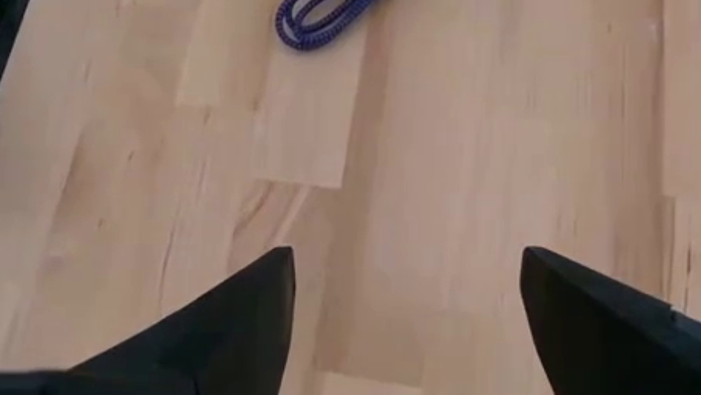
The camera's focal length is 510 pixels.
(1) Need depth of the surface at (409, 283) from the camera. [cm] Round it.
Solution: 22
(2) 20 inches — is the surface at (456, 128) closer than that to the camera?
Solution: Yes.
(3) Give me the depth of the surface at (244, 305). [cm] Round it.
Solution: 8
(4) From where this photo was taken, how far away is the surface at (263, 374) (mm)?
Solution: 83
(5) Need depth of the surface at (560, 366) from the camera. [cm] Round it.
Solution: 9
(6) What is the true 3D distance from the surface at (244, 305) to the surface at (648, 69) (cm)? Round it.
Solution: 22
